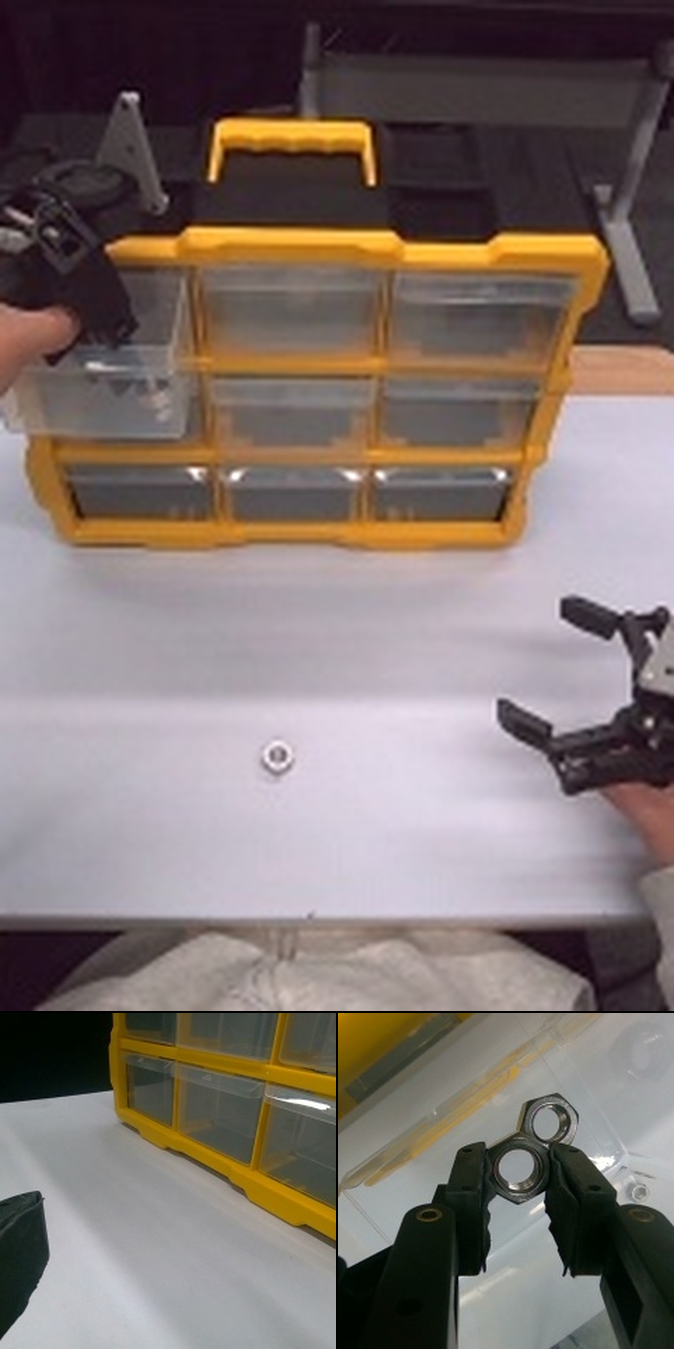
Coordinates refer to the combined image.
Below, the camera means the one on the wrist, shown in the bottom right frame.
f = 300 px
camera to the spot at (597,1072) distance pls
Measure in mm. Approximately 340 mm
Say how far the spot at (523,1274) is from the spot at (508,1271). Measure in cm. Approximately 2.0 cm
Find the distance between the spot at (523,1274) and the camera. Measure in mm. Approximately 375 mm
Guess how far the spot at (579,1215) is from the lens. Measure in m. Approximately 0.084 m
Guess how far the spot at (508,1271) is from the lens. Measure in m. Approximately 0.372 m
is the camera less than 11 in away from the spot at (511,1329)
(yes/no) No
